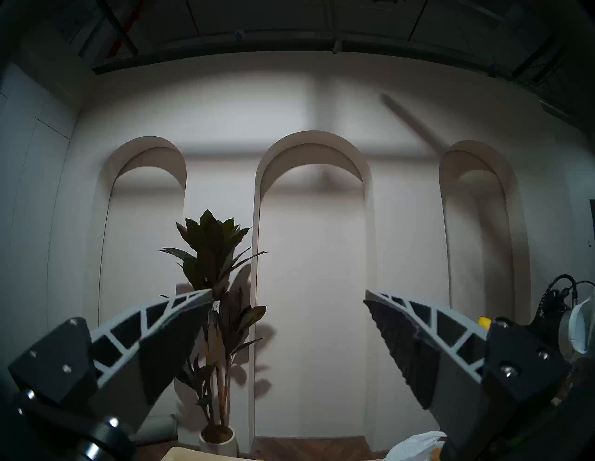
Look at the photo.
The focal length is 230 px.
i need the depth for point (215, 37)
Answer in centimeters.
Roughly 168.3 centimeters from the viewpoint.

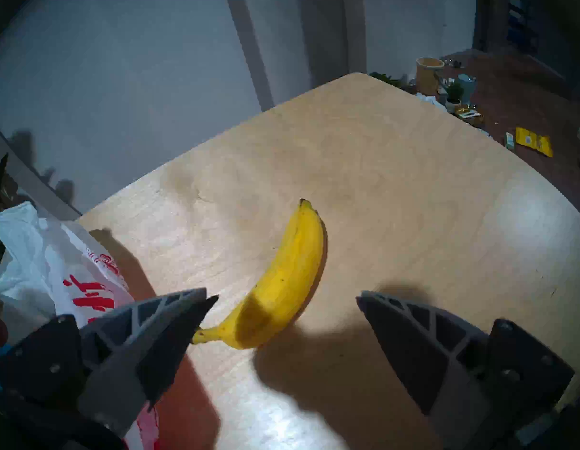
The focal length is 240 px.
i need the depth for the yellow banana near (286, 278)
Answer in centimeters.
Roughly 16.0 centimeters from the viewpoint.

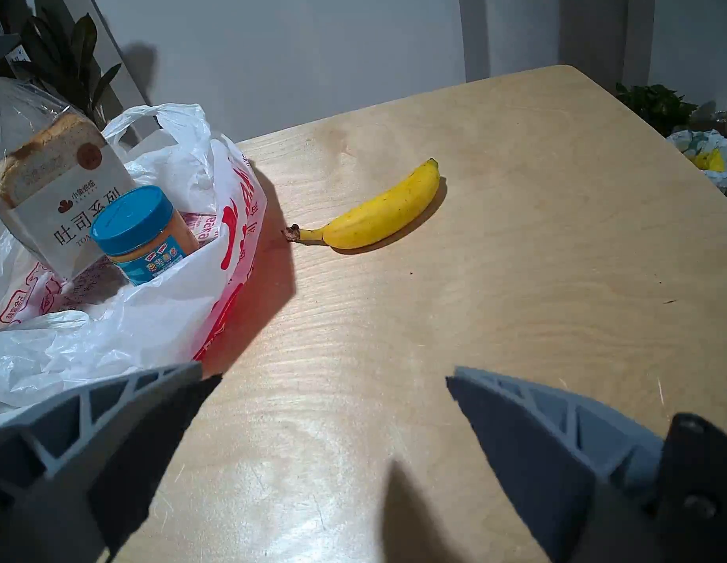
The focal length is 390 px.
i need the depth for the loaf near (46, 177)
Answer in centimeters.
Roughly 28.5 centimeters from the viewpoint.

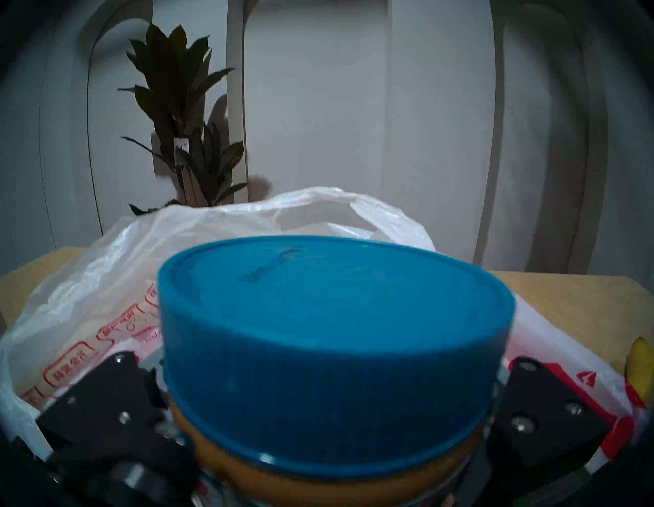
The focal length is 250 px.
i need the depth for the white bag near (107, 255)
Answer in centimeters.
Roughly 17.9 centimeters from the viewpoint.

